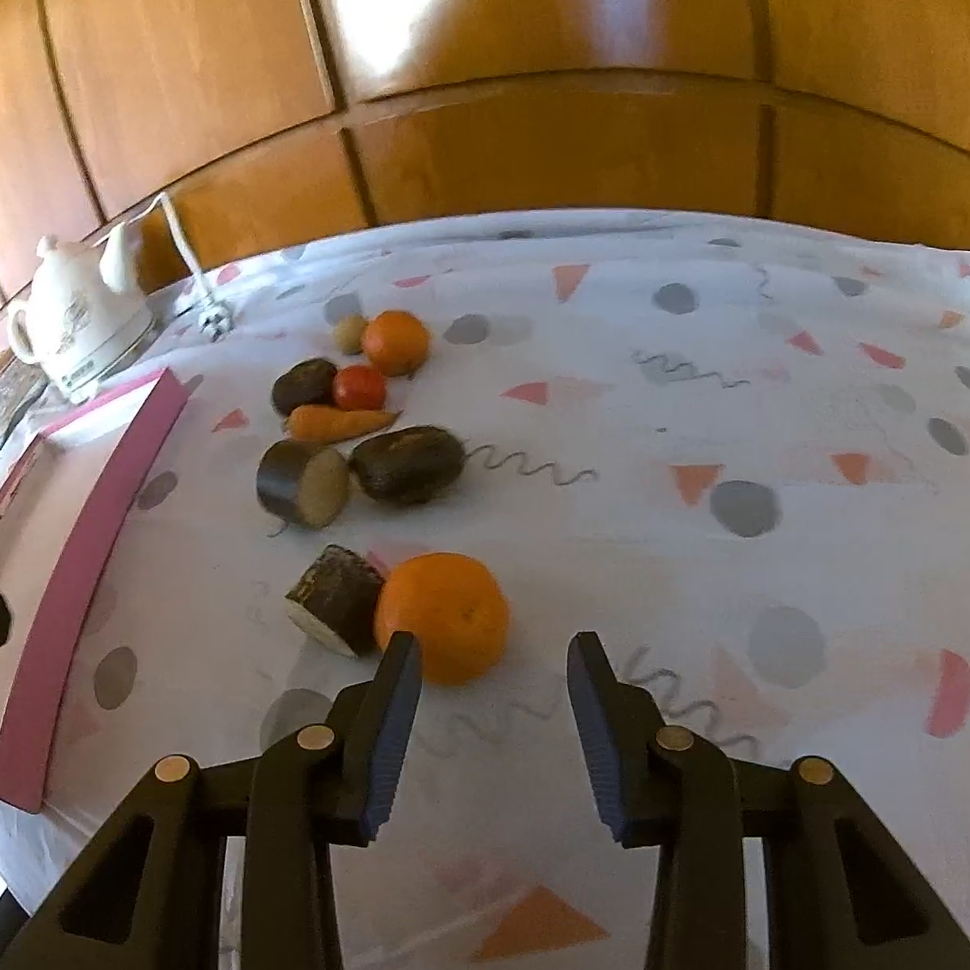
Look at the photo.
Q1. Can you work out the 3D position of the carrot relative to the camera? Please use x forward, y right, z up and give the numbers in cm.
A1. [23.9, -7.9, 4.6]

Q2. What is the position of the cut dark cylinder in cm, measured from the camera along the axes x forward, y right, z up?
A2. [18.5, -7.6, 1.2]

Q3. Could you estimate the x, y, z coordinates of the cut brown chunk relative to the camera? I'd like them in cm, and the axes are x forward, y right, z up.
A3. [14.5, -4.8, -3.0]

